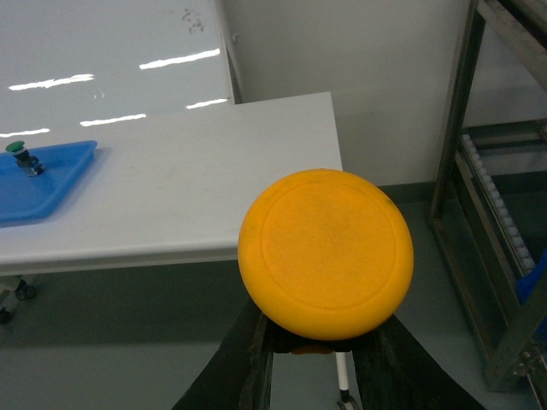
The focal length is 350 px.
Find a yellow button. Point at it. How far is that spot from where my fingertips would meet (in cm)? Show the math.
Where the fingertips would meet: pixel (310, 291), depth ≈ 10.1 cm
Yellow button: pixel (326, 255), depth ≈ 7.0 cm
Ahead = object depth - fingertip depth = 7.0 - 10.1 = -3.1 cm
Right of the fingertips ≈ 0.0 cm
Down from the fingertips ≈ -1.4 cm
Total distance = sqrt(ahead^2 + right^2 + down^2) = sqrt((-3.1)^2 + 0.0^2 + (-1.4)^2) = 3.4 cm
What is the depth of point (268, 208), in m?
0.076
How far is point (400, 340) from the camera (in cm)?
7.3
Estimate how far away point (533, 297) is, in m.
0.689
